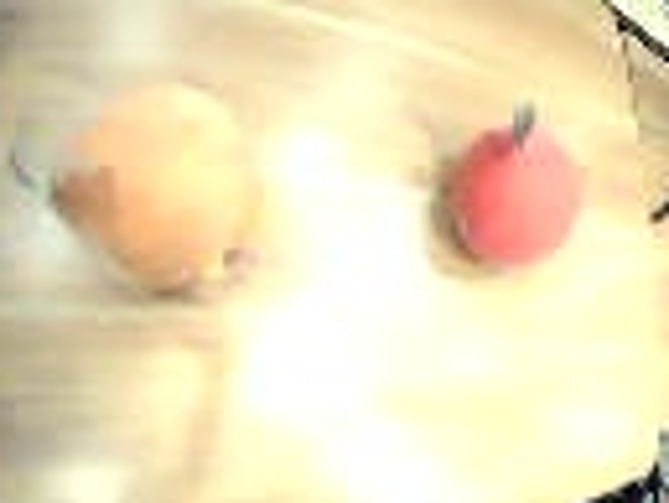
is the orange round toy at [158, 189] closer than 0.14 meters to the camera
Nope
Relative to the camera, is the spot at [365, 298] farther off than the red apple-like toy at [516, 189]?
Yep
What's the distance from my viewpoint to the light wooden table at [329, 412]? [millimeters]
289 millimeters
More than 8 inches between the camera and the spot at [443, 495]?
Yep
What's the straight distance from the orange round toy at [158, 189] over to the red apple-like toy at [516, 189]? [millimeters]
229 millimeters
